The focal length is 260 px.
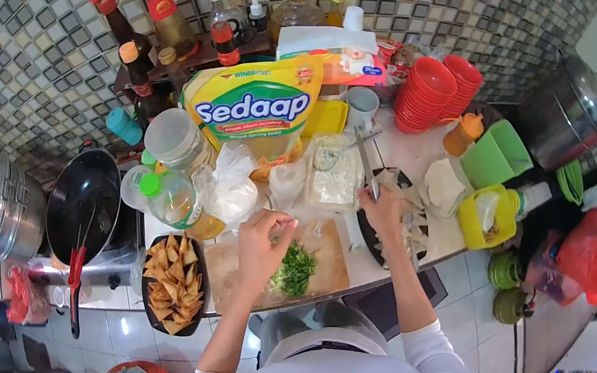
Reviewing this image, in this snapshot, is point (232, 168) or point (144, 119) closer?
point (232, 168)

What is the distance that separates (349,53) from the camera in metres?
0.38

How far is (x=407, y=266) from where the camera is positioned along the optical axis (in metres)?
0.38

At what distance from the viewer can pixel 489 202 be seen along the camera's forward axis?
44.0 centimetres

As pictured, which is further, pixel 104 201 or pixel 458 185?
pixel 104 201

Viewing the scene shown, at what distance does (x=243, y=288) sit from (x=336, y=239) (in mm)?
195

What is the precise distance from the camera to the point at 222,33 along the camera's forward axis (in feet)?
1.06

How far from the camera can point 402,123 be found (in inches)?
21.73

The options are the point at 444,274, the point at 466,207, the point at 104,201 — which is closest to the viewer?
the point at 466,207

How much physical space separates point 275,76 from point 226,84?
6.7 centimetres

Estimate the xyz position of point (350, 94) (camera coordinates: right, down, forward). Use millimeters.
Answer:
(126, -220, 576)

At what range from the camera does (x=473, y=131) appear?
485mm

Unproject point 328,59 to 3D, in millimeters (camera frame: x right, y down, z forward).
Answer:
(52, -208, 378)

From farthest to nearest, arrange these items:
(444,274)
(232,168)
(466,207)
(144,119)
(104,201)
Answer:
(444,274) → (104,201) → (466,207) → (144,119) → (232,168)

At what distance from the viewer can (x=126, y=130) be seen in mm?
422

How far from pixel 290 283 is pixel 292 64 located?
1.132 ft

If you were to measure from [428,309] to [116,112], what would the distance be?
26.65 inches

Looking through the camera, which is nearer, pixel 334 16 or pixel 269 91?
pixel 269 91

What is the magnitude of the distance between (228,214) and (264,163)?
0.374 ft

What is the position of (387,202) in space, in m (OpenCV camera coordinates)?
(0.158, 0.029, 0.432)

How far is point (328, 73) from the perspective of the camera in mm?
383

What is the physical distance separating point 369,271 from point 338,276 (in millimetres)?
101

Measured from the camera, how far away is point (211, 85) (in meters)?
0.32
